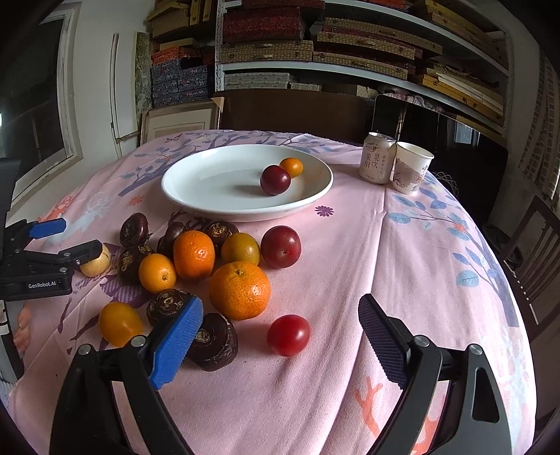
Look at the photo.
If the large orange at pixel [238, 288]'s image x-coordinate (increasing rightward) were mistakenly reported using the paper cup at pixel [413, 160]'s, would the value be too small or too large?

too large

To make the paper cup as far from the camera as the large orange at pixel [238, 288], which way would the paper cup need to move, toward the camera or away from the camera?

toward the camera

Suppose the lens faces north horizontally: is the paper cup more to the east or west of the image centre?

east

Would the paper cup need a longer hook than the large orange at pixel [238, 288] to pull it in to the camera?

yes

